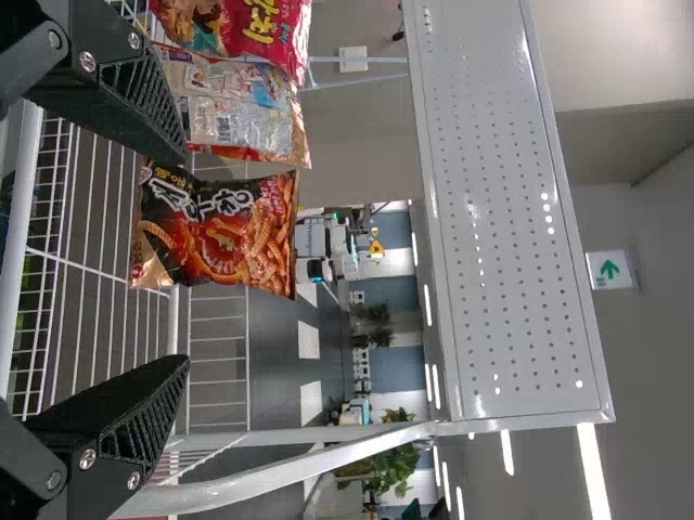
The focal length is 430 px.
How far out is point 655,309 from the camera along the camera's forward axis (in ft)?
7.445

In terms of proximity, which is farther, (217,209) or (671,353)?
(671,353)

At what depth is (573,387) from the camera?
50.8 cm

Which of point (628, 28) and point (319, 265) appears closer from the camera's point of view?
point (628, 28)

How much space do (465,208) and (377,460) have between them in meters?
7.737

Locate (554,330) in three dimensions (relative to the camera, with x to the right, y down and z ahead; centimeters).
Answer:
(25.0, 9.1, 52.5)

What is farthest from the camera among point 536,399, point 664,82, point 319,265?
point 319,265

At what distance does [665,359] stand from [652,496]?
71.0cm

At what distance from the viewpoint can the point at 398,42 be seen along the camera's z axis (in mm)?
1800

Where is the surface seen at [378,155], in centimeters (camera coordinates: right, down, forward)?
(12.2, -45.9, 191.7)

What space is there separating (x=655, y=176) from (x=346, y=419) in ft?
21.353

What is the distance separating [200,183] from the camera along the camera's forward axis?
0.536 metres

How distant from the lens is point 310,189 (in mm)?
2218

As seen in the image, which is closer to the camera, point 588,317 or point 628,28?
point 588,317

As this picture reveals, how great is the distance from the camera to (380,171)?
6.803 ft

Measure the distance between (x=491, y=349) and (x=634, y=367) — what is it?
2.310m

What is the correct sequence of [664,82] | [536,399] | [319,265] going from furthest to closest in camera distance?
[319,265] > [664,82] > [536,399]

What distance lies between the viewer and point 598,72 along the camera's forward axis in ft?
5.590

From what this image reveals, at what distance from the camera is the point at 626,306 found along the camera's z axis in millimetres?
2381

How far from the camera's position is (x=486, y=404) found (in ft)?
1.666

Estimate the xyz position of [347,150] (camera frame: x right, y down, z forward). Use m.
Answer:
(-0.018, -0.467, 1.852)

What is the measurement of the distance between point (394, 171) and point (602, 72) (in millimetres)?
946

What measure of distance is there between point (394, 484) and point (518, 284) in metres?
7.956
